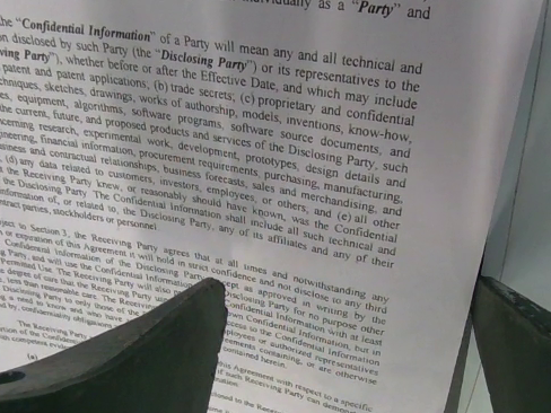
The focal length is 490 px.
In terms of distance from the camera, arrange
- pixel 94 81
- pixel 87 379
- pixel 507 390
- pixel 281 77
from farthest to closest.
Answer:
pixel 94 81 > pixel 281 77 > pixel 507 390 > pixel 87 379

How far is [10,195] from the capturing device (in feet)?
0.605

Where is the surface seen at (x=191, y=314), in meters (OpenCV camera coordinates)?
(-0.020, 0.026, 0.120)

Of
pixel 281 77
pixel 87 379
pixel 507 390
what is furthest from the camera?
pixel 281 77

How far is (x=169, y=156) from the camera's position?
154 millimetres

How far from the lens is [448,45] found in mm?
113

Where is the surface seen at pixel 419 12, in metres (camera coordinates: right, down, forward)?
(0.034, -0.046, 0.113)

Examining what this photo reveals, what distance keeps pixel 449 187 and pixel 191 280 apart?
93 millimetres

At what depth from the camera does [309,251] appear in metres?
0.150

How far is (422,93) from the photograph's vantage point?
11.9cm

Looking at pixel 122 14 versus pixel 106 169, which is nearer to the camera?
pixel 122 14

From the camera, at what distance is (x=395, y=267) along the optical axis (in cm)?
14.2

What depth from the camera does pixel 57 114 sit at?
0.162 m

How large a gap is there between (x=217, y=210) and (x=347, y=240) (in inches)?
1.66

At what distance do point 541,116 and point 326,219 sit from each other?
64 mm

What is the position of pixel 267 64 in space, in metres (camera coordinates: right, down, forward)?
(-0.002, -0.037, 0.131)

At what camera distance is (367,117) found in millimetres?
127

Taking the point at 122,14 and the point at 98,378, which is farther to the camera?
the point at 122,14

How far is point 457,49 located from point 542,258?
2.42 inches

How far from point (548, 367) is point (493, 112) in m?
0.062

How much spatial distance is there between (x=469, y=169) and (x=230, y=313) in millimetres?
95

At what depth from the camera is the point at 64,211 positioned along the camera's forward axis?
178mm
